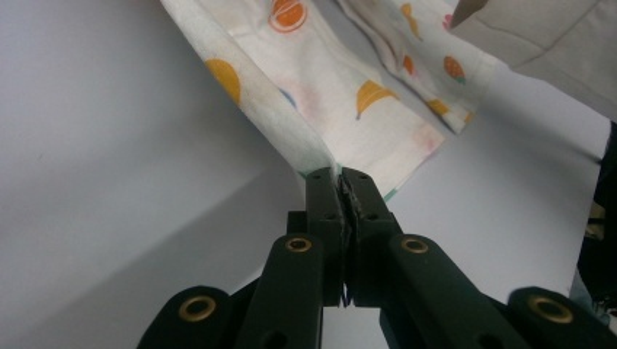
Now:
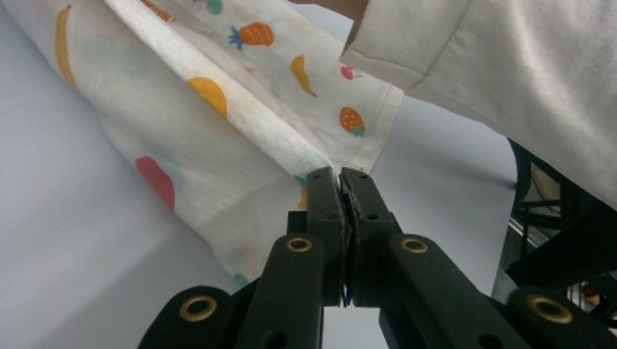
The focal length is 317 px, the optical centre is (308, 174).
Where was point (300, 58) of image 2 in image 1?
[407, 6]
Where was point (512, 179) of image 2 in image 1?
[599, 154]
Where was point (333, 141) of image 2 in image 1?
[440, 82]
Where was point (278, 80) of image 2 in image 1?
[392, 19]
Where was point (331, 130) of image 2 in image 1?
[436, 72]
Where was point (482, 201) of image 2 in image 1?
[569, 167]
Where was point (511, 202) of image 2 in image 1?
[596, 176]
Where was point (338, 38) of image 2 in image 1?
out of view
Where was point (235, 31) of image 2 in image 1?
out of view
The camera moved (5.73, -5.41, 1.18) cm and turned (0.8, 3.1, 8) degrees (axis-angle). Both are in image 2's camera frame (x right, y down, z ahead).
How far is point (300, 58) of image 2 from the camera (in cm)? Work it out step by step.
Same point in image 1: (407, 6)
Lens distortion: small
Corrected for the turn = (407, 6) rotated by (-0.8, -3.1, -8) degrees = (364, 3)
Parallax in x = 364 - 300 = 64 px
Pixels from centre = 364 - 308 = 56 px
Depth = (focal length * move right - pixels from centre * move ahead) / parallax = (317 * 5.73 - 56 * 1.18) / 64 = (1816.41 - 66.08) / 64 = 1750.33 / 64 = 27.3 cm
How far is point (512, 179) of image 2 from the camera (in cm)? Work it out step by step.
Same point in image 1: (599, 154)
Lens distortion: small
Corrected for the turn = (599, 154) rotated by (-0.8, -3.1, -8) degrees = (564, 122)
Parallax in y = 122 - 179 = -57 px
Pixels from centre = 122 - 174 = -52 px
Depth = (focal length * move down - pixels from centre * move ahead) / parallax = (317 * (-5.41) - (-52) * 1.18) / (-57) = (-1714.97 - (-61.36)) / (-57) = -1653.61 / (-57) = 29.0 cm
